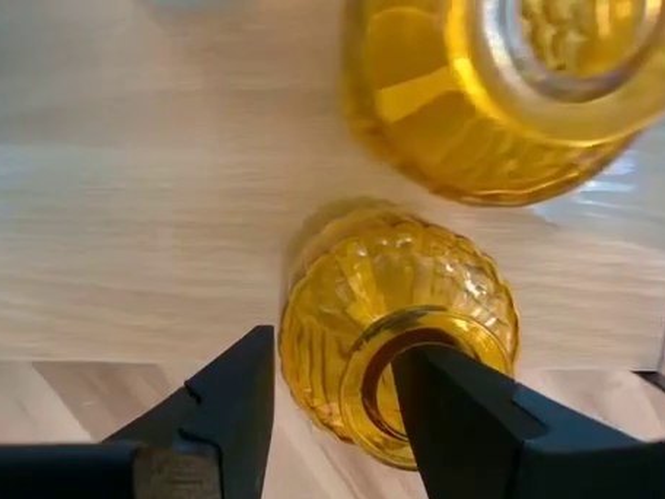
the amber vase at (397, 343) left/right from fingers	right 0.01 meters
